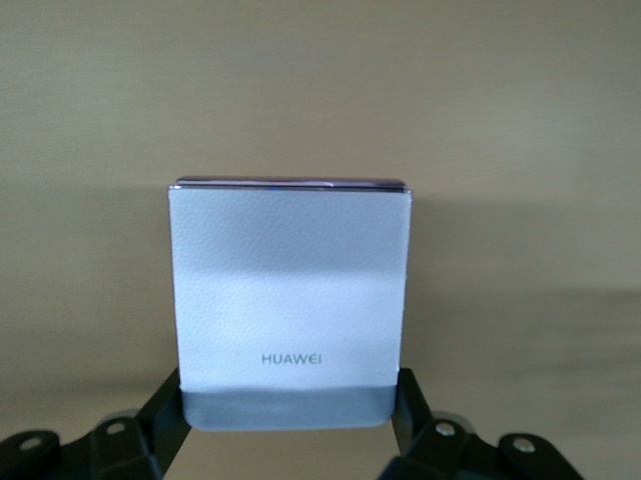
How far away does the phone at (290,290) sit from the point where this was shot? That's 130 millimetres.
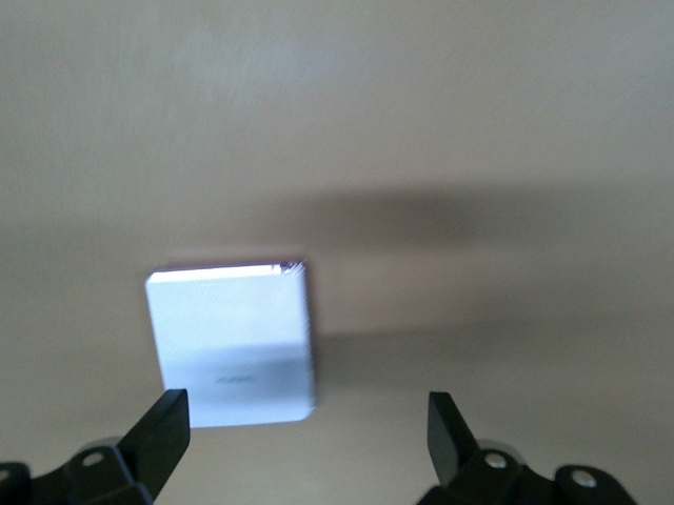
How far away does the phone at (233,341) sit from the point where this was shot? That's 209 millimetres.
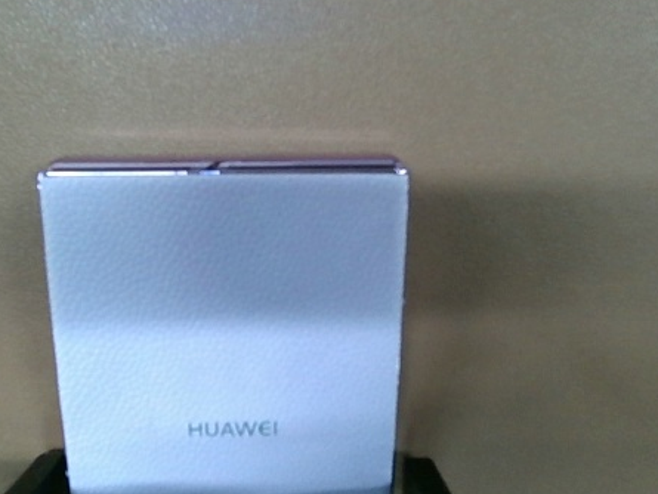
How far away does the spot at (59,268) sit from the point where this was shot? That's 117 millimetres.
